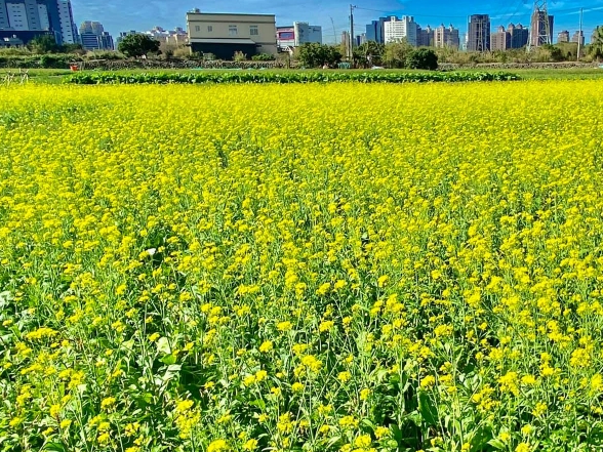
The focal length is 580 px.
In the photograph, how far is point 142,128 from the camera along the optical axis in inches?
537

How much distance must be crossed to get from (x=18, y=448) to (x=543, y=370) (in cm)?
310

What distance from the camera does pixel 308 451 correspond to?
3.02 meters

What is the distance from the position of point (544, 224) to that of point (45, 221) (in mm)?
5268

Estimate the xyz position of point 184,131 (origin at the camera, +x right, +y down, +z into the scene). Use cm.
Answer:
(-275, -221, 1366)

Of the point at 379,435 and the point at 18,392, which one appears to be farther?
the point at 18,392

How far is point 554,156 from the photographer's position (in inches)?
384

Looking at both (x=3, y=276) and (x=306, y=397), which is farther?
(x=3, y=276)

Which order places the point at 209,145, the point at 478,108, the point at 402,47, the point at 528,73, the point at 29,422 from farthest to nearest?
the point at 402,47, the point at 528,73, the point at 478,108, the point at 209,145, the point at 29,422

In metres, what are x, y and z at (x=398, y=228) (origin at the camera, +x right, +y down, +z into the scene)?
(1.03, 0.02, 6.11)

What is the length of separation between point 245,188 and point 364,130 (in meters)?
5.77

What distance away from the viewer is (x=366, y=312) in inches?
191

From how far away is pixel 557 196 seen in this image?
774cm

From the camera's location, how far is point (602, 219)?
6.38 metres

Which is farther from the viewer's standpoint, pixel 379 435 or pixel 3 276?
pixel 3 276

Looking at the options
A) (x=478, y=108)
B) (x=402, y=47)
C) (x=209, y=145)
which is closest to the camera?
(x=209, y=145)

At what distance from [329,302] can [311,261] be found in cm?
45

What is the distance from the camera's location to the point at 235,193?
8541mm

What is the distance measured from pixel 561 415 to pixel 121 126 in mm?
13102

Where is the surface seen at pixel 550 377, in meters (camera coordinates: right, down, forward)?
(1.39, 0.85, 3.19)

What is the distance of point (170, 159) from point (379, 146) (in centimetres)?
409

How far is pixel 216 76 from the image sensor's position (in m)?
38.9

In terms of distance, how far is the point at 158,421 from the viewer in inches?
143
